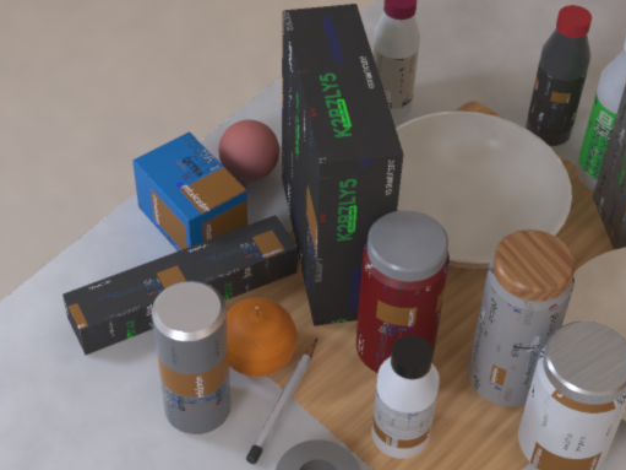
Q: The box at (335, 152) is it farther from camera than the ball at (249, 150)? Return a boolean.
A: false
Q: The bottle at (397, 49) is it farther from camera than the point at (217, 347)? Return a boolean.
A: true
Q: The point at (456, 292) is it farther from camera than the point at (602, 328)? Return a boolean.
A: true
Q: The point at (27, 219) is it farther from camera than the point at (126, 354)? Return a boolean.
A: true
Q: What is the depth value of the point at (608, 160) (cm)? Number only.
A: 107.3
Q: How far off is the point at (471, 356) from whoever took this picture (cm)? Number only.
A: 97.0
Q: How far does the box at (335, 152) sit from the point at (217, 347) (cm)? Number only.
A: 16.4
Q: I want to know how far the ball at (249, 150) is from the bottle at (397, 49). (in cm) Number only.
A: 16.9
